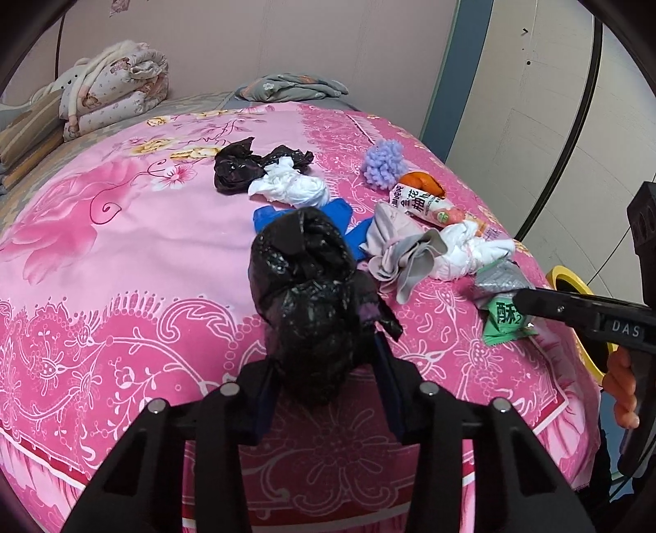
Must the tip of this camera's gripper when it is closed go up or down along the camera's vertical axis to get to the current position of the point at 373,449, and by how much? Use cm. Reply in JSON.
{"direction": "down", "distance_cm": 4.1}

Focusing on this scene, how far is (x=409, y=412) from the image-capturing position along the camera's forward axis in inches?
2.69

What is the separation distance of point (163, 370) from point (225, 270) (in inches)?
3.16

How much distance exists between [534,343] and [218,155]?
355 mm

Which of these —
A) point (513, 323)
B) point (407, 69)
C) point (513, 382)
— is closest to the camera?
point (513, 382)

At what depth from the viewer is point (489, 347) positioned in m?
0.143

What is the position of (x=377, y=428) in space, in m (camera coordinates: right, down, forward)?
(0.023, 0.069, 0.100)

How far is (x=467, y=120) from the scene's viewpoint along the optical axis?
1077 millimetres

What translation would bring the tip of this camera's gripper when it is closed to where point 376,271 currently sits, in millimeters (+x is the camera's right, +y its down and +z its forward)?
(32, -40, 33)

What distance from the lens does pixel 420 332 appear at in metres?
0.147

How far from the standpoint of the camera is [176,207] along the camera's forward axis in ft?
0.732

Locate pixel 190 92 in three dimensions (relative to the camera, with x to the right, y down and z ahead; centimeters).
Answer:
(-90.6, -123.5, 112.8)

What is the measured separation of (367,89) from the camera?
1301 millimetres

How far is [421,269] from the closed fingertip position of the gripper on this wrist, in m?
0.065

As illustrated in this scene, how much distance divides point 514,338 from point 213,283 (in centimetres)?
22.1

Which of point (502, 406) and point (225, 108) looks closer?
point (502, 406)

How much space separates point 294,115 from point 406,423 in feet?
2.106

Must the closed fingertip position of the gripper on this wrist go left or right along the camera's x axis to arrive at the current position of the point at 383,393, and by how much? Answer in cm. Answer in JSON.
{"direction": "right", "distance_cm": 2.2}

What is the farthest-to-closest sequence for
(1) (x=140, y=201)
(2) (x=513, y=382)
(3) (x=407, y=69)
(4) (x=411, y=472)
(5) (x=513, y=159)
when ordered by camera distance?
(3) (x=407, y=69)
(5) (x=513, y=159)
(1) (x=140, y=201)
(2) (x=513, y=382)
(4) (x=411, y=472)

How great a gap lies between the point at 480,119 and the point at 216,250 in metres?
1.473

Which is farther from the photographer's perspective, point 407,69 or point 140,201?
point 407,69

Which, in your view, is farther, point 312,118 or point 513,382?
point 312,118

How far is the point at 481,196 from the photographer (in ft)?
3.578

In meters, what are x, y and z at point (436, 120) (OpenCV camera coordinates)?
(0.745, -1.095, 1.373)

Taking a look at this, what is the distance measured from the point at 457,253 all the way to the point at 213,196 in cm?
24.3

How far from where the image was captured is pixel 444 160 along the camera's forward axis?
4.486 ft

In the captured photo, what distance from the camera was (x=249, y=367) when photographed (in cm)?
9.2
